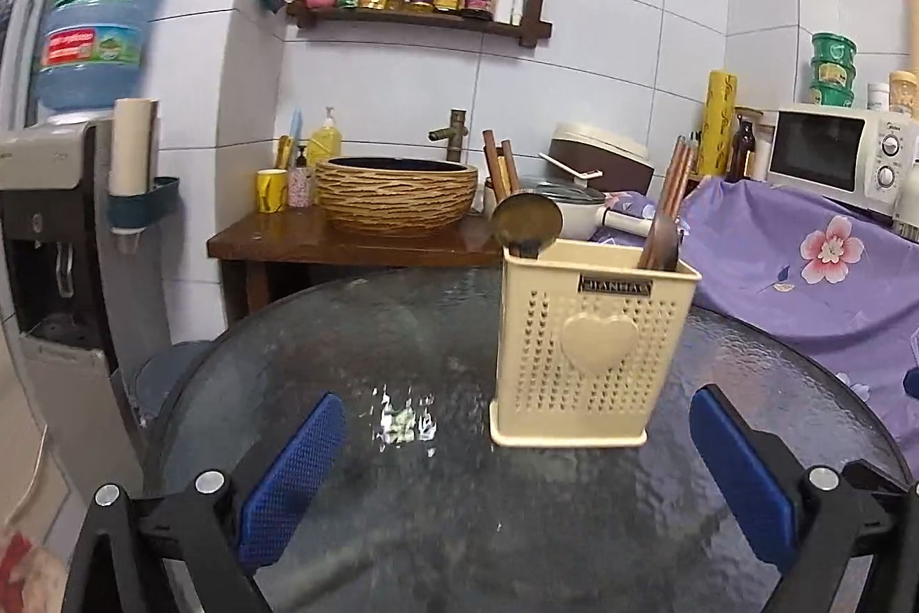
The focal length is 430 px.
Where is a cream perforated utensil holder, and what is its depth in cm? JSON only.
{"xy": [591, 328], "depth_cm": 29.4}
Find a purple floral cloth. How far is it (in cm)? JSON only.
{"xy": [868, 302], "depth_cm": 61.9}
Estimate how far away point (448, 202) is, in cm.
89.2
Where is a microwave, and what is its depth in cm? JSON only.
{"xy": [856, 157], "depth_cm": 77.0}
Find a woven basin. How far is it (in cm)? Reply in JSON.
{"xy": [370, 195], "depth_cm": 80.6}
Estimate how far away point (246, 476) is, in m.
0.069
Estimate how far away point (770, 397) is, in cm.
42.6
